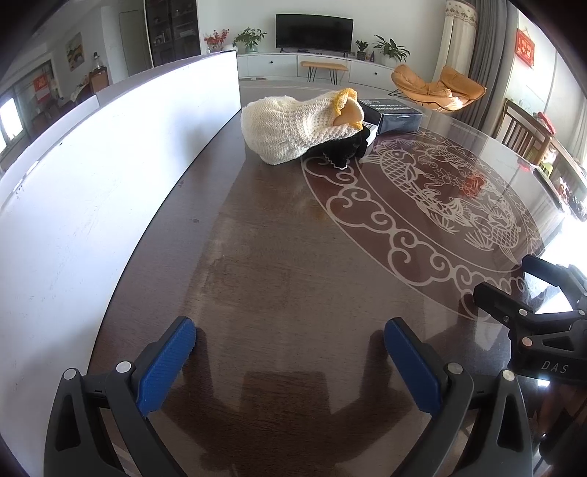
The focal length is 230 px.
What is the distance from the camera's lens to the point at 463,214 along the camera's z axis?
17.2 cm

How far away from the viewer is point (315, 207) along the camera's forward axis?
0.550 ft

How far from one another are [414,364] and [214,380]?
0.095 metres

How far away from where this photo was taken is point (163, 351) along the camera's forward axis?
76 millimetres

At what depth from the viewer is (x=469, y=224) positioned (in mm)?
164

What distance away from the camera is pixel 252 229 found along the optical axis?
0.155 meters

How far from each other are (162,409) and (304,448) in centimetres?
7.7

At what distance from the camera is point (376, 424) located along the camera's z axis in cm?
8.5

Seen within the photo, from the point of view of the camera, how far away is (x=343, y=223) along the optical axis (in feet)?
0.521

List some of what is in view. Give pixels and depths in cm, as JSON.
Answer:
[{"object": "long white upright board", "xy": [109, 183], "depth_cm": 10.5}]

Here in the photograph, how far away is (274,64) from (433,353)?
9.679 feet

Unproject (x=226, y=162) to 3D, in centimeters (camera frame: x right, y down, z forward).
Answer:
(-6.0, -9.0, 20.4)

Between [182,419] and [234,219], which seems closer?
[182,419]

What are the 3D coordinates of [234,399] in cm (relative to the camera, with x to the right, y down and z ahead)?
(-2.6, 7.2, 9.4)

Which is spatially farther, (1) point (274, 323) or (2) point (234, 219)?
(2) point (234, 219)

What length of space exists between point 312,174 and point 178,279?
0.459 feet

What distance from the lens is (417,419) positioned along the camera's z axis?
0.273ft

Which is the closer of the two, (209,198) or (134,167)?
(134,167)
